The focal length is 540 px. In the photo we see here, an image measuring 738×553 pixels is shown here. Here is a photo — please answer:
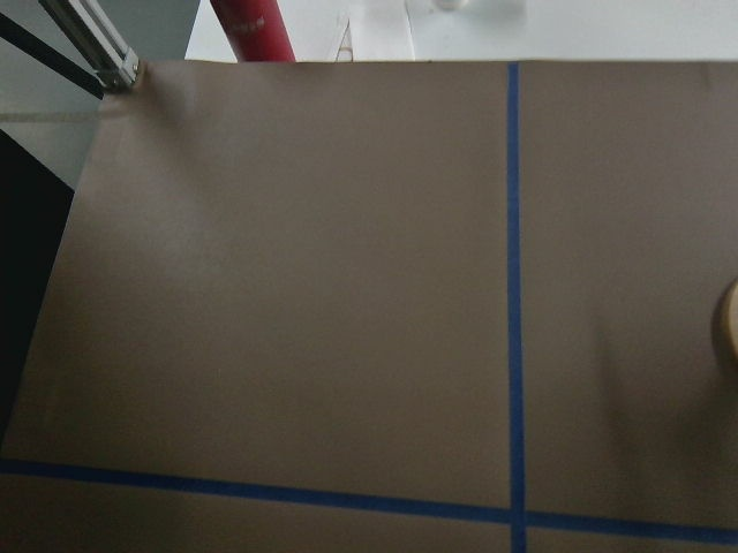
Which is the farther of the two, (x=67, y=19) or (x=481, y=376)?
(x=67, y=19)

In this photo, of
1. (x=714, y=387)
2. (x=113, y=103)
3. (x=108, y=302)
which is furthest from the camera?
(x=113, y=103)

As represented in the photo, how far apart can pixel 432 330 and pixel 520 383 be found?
0.075m

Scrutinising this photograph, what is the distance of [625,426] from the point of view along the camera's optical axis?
37.3 cm

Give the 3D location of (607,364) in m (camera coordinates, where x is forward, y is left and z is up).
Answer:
(0.390, -0.173, -0.062)

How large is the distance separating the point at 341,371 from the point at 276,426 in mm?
63

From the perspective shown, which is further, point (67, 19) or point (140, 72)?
point (140, 72)

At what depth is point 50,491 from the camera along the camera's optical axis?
40.1 cm

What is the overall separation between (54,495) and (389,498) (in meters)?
0.251

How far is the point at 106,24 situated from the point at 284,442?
15.61 inches

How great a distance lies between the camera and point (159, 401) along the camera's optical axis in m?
0.417

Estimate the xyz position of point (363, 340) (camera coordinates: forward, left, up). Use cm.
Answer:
(41.7, 0.4, -4.7)

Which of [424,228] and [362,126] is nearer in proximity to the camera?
[424,228]

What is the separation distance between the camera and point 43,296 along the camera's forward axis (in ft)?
1.546

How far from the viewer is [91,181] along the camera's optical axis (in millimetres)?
502

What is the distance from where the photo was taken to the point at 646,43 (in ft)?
2.017

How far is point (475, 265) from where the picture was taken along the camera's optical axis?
0.429 meters

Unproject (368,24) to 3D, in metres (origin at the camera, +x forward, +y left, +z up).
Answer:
(0.661, 0.001, 0.315)

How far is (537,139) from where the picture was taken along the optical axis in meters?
0.464

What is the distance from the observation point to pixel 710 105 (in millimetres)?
459

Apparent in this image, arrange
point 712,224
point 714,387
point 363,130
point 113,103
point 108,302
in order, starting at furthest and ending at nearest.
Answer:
point 113,103, point 363,130, point 108,302, point 712,224, point 714,387

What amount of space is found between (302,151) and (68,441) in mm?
306

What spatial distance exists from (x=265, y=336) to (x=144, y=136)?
242 millimetres
